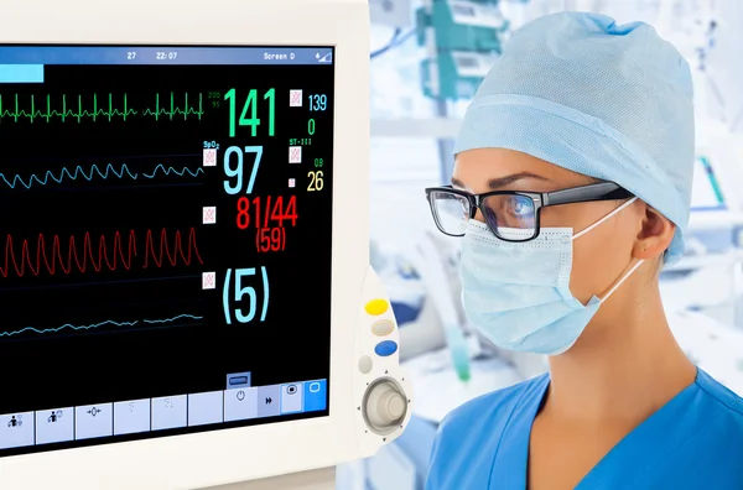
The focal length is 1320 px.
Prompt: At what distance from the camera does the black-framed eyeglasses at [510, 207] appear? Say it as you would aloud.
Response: One thousand one hundred four millimetres.

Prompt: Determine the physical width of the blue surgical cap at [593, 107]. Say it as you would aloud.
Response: One hundred seventy-nine millimetres.

